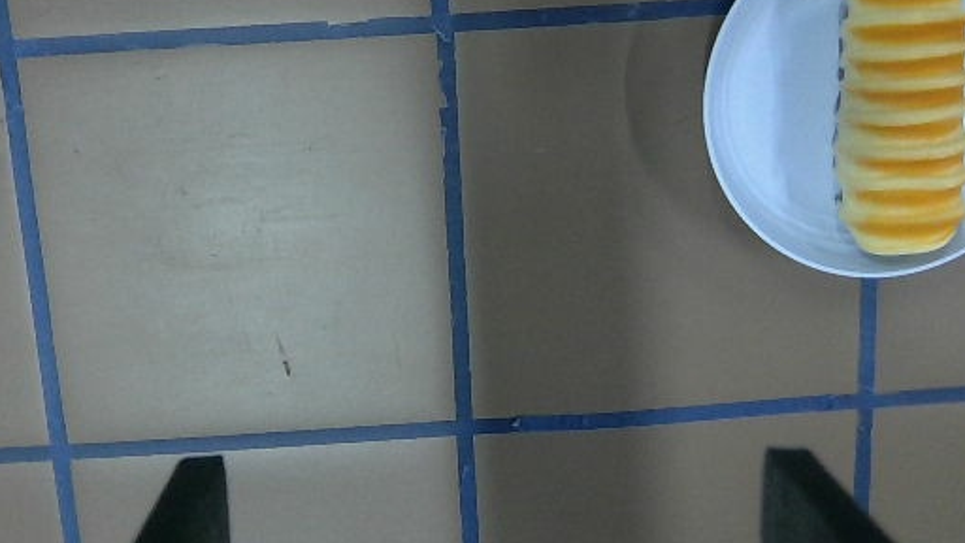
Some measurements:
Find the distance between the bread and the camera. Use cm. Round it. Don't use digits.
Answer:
forty-five centimetres
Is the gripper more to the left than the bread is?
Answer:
yes
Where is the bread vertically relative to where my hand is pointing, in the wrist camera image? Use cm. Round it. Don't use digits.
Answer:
up four centimetres
